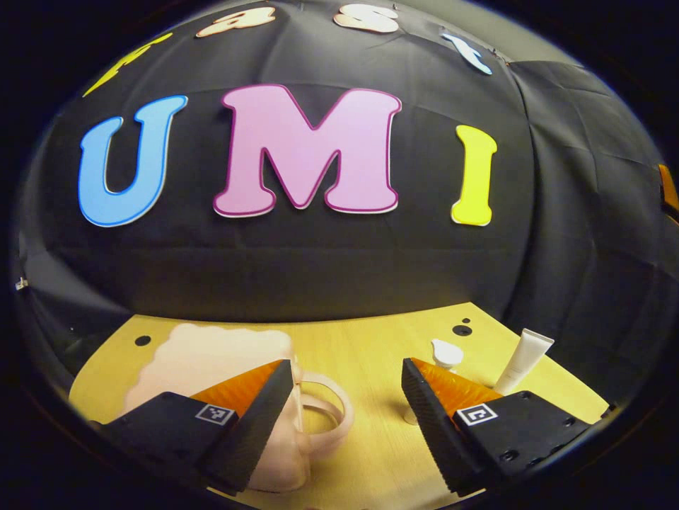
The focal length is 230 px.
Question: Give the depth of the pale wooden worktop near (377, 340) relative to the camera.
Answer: 502mm

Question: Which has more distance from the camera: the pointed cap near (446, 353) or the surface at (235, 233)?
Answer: The surface at (235, 233)

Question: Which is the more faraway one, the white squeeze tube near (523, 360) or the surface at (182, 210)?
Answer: The surface at (182, 210)

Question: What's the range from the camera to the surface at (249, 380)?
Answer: 101mm

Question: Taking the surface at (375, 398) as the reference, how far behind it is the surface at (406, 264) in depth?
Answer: 224mm

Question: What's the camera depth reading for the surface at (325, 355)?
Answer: 450mm

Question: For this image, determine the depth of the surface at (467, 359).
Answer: 405mm

